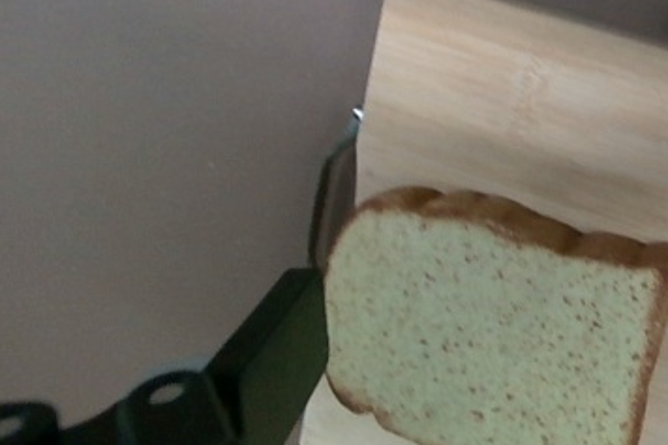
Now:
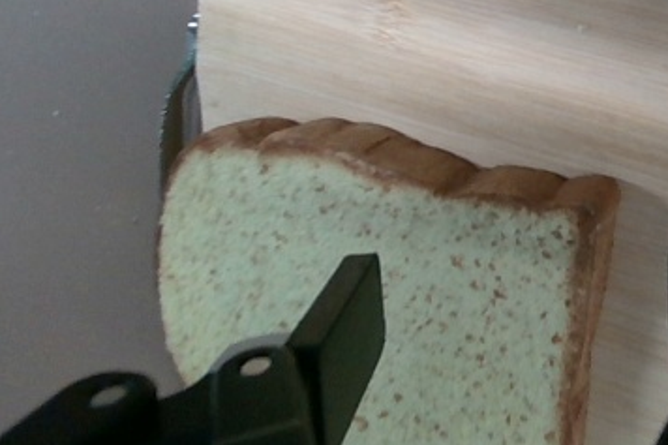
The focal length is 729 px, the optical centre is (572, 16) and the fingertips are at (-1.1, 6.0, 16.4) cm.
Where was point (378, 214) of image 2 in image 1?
[510, 265]
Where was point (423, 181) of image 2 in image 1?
[547, 243]
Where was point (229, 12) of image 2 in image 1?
[391, 106]
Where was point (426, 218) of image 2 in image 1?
[548, 269]
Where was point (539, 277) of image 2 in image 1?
[627, 313]
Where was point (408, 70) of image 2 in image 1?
[531, 160]
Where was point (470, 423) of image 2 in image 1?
[564, 416]
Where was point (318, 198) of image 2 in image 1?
[464, 250]
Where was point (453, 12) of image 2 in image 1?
[571, 123]
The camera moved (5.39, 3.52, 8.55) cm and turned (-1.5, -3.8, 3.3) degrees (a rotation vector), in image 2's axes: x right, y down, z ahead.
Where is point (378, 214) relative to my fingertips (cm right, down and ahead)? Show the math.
Match in image 1: (510, 265)
Lens distortion: small
With the camera's turn undone = (510, 265) rotated by (1.5, 3.8, -3.3) degrees = (573, 245)
Disparity in x = 573 - 378 = 195 px
Pixels from centre = 573 - 572 = 1 px
Depth = (focal length * move right - pixels from centre * move ahead) / disparity = (729 * 5.39 - 1 * 8.55) / 195 = (3929.31 - 8.55) / 195 = 3920.76 / 195 = 20.1 cm
Right of the camera = (x - centre x) * depth / focal length = (378 - 572) * 20.1 / 729 = -5.3 cm
Down from the camera = (y - centre y) * depth / focal length = (214 - 16) * 20.1 / 729 = 5.5 cm
Offset = (right, down, depth) - fingertips = (-5.3, 5.5, 20.1) - (-1.1, 6.0, 16.4) = (-4.2, -0.5, 3.7) cm
Between the fingers? no
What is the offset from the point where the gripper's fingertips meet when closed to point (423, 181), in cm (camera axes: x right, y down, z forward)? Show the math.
Match in image 1: (547, 243)
Lens distortion: small
With the camera's turn undone = (547, 243) rotated by (1.5, 3.8, -3.3) degrees = (608, 222)
Disparity in x = 608 - 423 = 185 px
Pixels from centre = 608 - 572 = 36 px
Depth = (focal length * move right - pixels from centre * move ahead) / disparity = (729 * 5.39 - 36 * 8.55) / 185 = (3929.31 - 307.8) / 185 = 3621.51 / 185 = 19.6 cm
Right of the camera = (x - centre x) * depth / focal length = (423 - 572) * 19.6 / 729 = -4.0 cm
Down from the camera = (y - centre y) * depth / focal length = (181 - 16) * 19.6 / 729 = 4.4 cm
Offset = (right, down, depth) - fingertips = (-4.0, 4.4, 19.6) - (-1.1, 6.0, 16.4) = (-2.9, -1.6, 3.2) cm
Between the fingers? no
